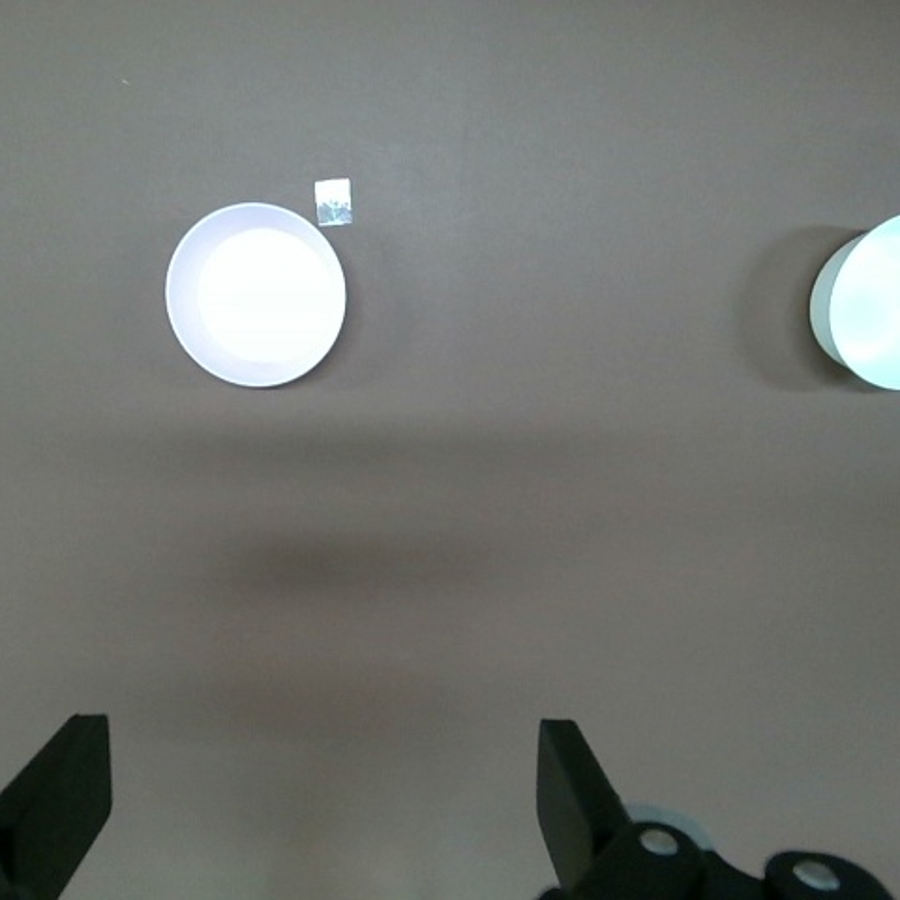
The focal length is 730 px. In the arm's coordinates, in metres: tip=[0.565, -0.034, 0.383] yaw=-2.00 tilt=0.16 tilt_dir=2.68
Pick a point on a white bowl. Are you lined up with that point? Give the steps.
White bowl: pixel (257, 285)
Where the gripper would land: (361, 415)
Error right in the image: about -0.072 m
Error up in the image: about 0.096 m
Image right, in the arm's axes = (cos(yaw), sin(yaw)) = (cos(-2.00), sin(-2.00)) = (-0.416, -0.909)
Image up, in the arm's axes = (-sin(yaw), cos(yaw)) = (0.909, -0.416)
Move = error right * image right + error up * image up = -0.072 * (-0.416, -0.909) + 0.096 * (0.909, -0.416) = (0.117, 0.026) m
Target = tip + move = (0.565, -0.034) + (0.117, 0.026) = (0.682, -0.008) m
Length of the move = sqrt(0.117^2 + 0.026^2) = 0.120 m
Lined up (within 0.02 m)? 0.120 >= 0.02, so no
